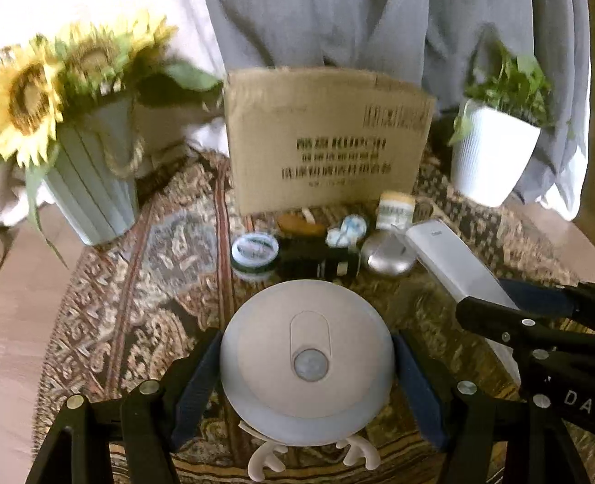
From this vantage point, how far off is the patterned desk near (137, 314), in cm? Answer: 21.9 centimetres.
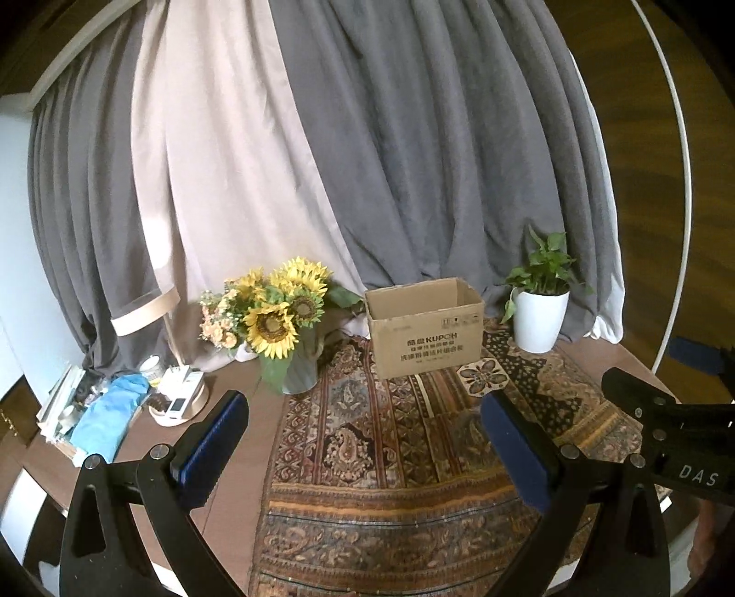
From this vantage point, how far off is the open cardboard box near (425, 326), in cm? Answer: 53.7 centimetres.
